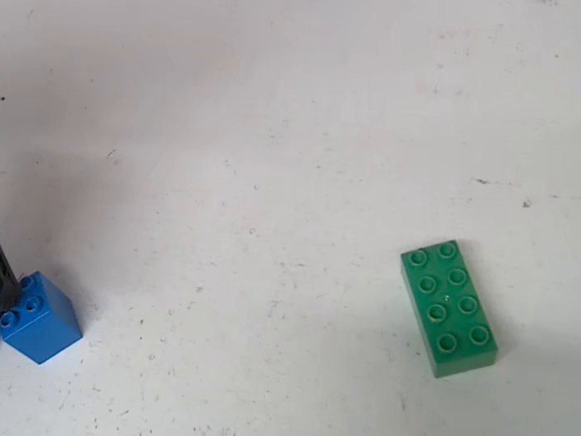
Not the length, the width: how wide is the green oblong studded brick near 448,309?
roughly 0.033 meters
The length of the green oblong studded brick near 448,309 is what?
roughly 0.065 meters
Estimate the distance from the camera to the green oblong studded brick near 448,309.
roughly 0.291 meters
